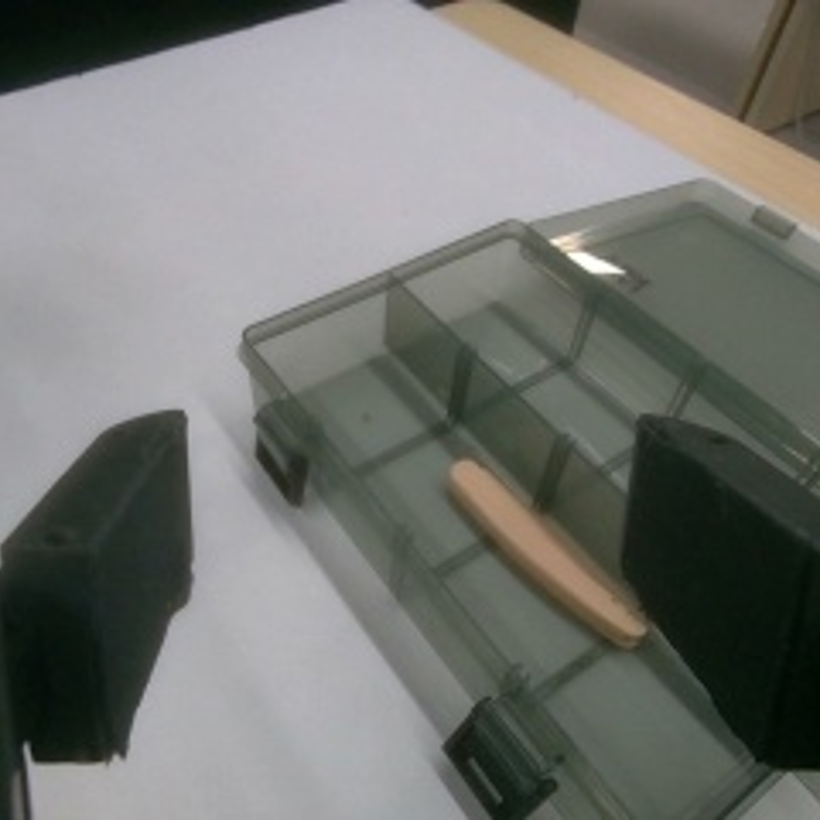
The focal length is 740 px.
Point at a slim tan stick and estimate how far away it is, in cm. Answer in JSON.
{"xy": [534, 548], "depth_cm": 23.6}
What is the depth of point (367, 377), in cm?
29.7
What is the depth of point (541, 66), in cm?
51.9
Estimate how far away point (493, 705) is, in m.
0.18
